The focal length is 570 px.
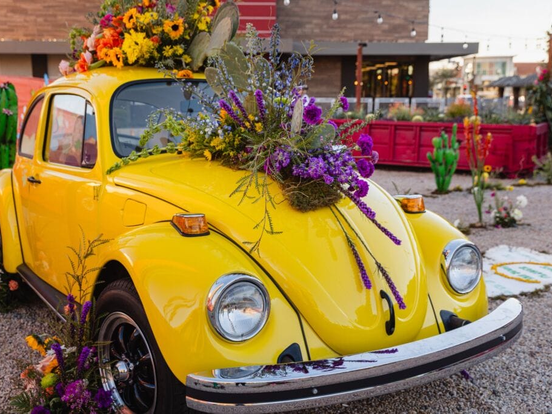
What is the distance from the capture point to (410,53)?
26.0m

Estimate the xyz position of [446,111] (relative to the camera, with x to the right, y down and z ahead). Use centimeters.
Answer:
(469, -262, 1573)

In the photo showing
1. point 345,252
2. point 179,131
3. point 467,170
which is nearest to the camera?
point 345,252

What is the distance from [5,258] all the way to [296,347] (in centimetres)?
282

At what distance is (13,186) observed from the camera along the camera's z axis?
4262mm

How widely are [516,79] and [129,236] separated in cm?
3097

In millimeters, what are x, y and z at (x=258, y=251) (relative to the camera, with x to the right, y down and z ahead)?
(-77, 196, 2481)

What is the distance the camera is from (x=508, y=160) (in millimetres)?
11657

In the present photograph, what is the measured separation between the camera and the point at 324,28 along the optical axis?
2625 cm

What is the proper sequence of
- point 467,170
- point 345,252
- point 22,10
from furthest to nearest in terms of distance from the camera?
point 22,10 > point 467,170 > point 345,252

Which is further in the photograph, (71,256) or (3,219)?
(3,219)

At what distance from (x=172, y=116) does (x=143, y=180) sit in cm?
52

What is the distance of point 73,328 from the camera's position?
274 centimetres

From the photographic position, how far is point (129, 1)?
3.91 meters

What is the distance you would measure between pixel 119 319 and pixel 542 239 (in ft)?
18.4

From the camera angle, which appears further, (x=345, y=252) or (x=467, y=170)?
(x=467, y=170)

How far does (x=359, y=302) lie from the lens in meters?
2.50

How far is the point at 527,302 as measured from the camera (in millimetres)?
4601

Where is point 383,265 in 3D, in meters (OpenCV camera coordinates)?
(0.51, 0.27, 2.69)

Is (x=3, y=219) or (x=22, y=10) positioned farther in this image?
(x=22, y=10)

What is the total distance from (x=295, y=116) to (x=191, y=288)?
3.15ft

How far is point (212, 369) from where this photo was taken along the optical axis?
214cm

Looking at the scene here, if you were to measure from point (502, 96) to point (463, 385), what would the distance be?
34.4 metres
